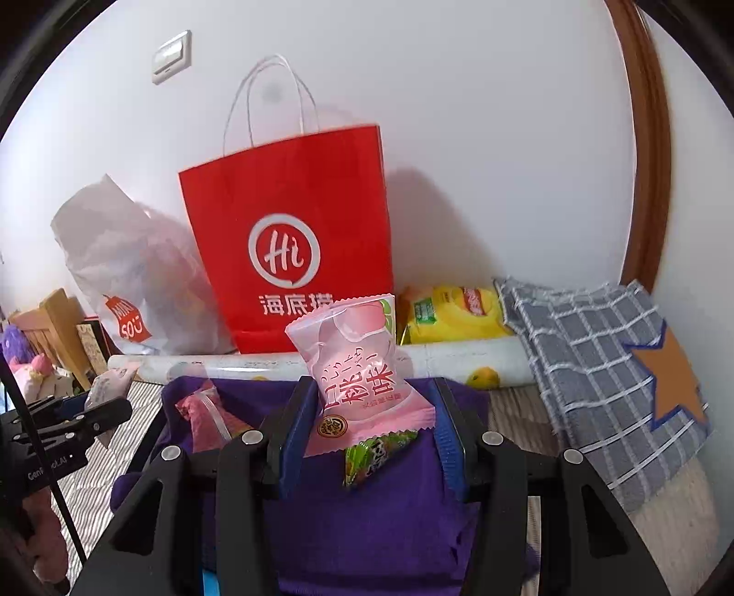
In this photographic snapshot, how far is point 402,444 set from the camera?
23.6 centimetres

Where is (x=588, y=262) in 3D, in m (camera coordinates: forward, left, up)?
(0.387, -0.380, 0.087)

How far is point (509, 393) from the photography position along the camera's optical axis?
0.944 feet

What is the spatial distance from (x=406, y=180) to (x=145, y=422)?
19.36 inches

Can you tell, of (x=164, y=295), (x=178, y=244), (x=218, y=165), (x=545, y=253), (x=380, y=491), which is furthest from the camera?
(x=545, y=253)

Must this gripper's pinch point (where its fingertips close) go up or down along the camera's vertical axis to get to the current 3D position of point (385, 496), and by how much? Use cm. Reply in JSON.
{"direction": "down", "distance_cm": 11.8}

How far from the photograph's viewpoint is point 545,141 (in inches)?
11.74

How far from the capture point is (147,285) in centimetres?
27.8

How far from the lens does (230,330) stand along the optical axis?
35.2 centimetres

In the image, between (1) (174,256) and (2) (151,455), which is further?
(1) (174,256)

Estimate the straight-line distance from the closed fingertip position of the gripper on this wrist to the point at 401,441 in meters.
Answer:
0.136

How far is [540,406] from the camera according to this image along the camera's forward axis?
0.262 meters

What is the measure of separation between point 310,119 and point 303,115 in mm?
13

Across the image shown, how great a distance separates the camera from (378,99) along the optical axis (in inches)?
11.59

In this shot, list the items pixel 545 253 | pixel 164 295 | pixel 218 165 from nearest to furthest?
pixel 218 165
pixel 164 295
pixel 545 253

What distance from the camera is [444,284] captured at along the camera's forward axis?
0.413 m

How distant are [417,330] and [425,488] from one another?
0.182 metres

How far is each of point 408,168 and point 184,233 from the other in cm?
37.8

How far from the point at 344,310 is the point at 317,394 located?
0.126ft

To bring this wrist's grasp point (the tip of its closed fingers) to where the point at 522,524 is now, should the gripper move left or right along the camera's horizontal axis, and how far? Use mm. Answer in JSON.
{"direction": "right", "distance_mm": 30}

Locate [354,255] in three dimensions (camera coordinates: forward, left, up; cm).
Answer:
(27.5, 1.8, 5.6)

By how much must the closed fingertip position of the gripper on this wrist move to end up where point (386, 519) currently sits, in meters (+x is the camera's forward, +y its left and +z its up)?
(0.051, -0.010, -0.129)

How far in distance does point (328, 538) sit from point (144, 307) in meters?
0.347

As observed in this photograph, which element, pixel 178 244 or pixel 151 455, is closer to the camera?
pixel 151 455

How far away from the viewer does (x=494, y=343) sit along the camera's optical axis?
0.974 ft

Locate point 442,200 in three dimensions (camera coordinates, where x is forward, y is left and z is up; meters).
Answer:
(0.364, -0.096, 0.156)
